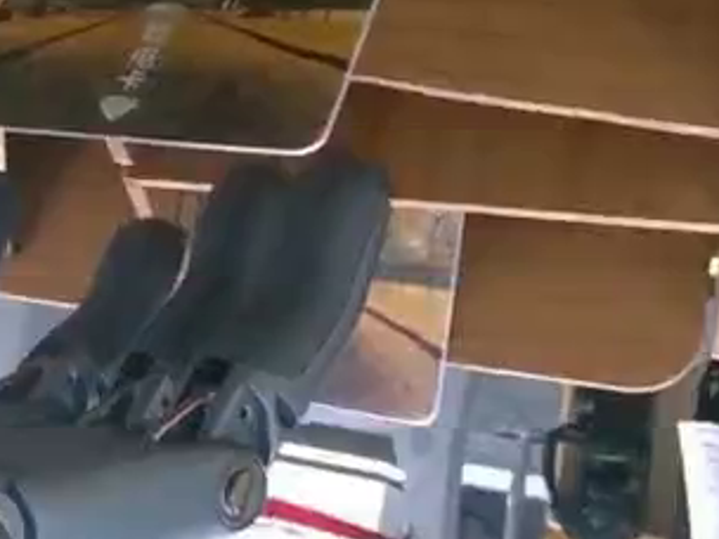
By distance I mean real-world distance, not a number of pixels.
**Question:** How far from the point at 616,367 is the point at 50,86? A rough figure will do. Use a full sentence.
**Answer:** From the point at 50,86 to the point at 616,367 it is 101 millimeters.

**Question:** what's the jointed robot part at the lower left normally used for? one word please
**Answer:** gripping

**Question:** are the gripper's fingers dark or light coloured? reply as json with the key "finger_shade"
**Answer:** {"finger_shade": "dark"}

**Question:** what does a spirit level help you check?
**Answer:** whether a surface is level

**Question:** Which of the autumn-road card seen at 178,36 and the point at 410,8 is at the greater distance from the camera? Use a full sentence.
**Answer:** Between the point at 410,8 and the autumn-road card seen at 178,36, the one that lies farther from the camera is the point at 410,8.

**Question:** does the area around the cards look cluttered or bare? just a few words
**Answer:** cluttered with various objects

